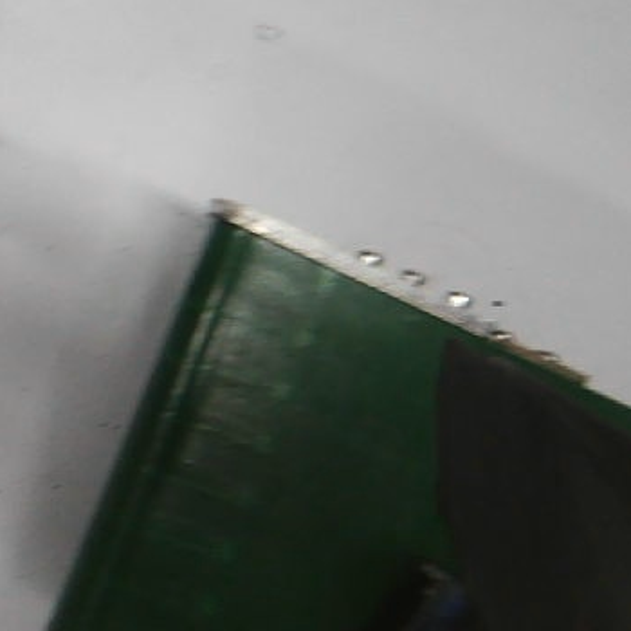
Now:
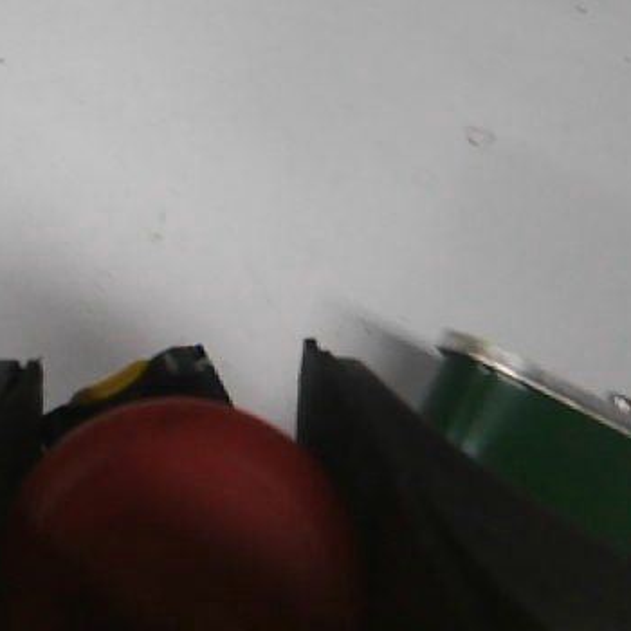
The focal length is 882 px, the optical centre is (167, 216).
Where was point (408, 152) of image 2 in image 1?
[209, 50]
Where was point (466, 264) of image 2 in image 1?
[264, 151]
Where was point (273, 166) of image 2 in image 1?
[83, 67]
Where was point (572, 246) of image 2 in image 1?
[360, 132]
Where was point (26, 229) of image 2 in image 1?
out of view
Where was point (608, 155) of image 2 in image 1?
[393, 49]
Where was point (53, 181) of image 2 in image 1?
out of view
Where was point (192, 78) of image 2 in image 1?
out of view
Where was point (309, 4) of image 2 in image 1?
out of view
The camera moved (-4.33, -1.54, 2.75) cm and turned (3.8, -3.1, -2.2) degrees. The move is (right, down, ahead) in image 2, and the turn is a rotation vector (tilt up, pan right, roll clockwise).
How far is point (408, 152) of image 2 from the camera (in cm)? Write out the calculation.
In image 1: (209, 50)
Lens distortion: small
With the camera's turn undone = (209, 50) rotated by (-3.8, 3.1, 2.2) degrees = (262, 112)
Disparity in x = 262 - 408 = -146 px
Pixels from centre = 262 - 167 = 95 px
Depth = (focal length * move right - pixels from centre * move ahead) / disparity = (882 * (-4.33) - 95 * 2.75) / (-146) = (-3819.06 - 261.25) / (-146) = -4080.31 / (-146) = 27.9 cm
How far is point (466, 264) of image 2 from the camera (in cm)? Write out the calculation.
In image 1: (264, 151)
Lens distortion: small
With the camera's turn undone = (264, 151) rotated by (-3.8, 3.1, 2.2) degrees = (314, 214)
Disparity in x = 314 - 466 = -152 px
Pixels from centre = 314 - 167 = 147 px
Depth = (focal length * move right - pixels from centre * move ahead) / disparity = (882 * (-4.33) - 147 * 2.75) / (-152) = (-3819.06 - 404.25) / (-152) = -4223.31 / (-152) = 27.8 cm
